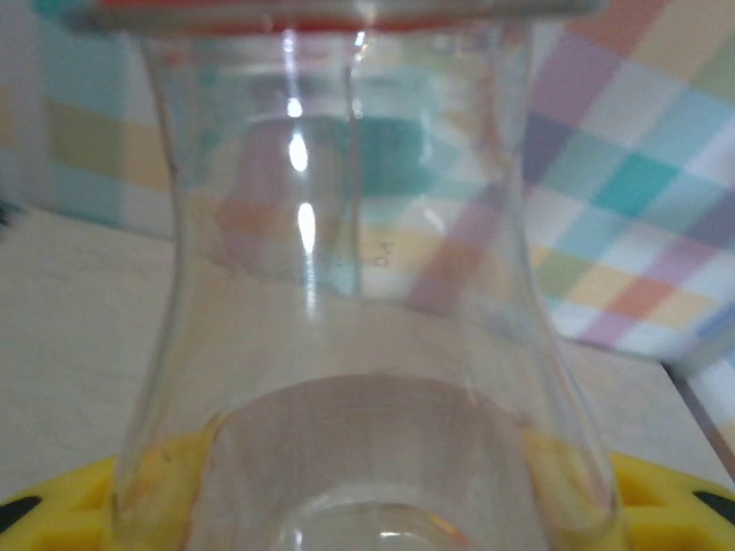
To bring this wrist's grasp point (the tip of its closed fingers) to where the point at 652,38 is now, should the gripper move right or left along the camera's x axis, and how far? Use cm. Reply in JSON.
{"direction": "right", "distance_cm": 31.9}

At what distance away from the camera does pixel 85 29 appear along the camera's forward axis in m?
0.466

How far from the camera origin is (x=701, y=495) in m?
0.062

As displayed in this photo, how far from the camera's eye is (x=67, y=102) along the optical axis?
1.699 feet

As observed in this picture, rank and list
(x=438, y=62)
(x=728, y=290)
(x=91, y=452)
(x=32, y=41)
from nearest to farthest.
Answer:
1. (x=438, y=62)
2. (x=91, y=452)
3. (x=32, y=41)
4. (x=728, y=290)

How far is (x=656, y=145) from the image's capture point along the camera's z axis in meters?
0.576

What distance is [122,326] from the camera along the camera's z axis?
0.528m

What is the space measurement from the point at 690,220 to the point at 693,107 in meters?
0.190

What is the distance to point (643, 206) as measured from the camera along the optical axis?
63.9 cm

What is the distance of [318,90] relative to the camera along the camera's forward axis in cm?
35.7

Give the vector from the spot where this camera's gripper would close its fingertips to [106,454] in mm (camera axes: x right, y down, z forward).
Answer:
(-244, 134, 334)

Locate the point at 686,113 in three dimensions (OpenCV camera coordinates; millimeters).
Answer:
(400, -202, 548)

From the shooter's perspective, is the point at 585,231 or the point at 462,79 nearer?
the point at 462,79

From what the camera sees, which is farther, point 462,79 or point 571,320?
point 571,320

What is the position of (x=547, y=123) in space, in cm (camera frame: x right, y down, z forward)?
(23.0, -19.0, 55.2)

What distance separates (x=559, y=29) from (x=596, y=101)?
4.10 inches

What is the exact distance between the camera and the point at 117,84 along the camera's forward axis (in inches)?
19.91

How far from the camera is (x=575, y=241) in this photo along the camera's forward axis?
0.680 m

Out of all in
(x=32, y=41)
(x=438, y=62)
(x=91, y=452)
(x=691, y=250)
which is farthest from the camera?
(x=691, y=250)

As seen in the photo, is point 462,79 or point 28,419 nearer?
point 462,79

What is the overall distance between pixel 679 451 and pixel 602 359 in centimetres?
17.9

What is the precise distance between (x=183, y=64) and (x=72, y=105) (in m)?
0.262

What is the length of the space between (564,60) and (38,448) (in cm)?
66.7

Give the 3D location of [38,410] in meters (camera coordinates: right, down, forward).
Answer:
(-0.313, 0.129, 0.433)

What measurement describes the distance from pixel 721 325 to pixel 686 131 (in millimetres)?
445

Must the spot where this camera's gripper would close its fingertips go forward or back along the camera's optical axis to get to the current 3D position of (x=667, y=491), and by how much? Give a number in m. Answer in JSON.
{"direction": "back", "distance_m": 0.029}

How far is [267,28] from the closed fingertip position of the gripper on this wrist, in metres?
0.335
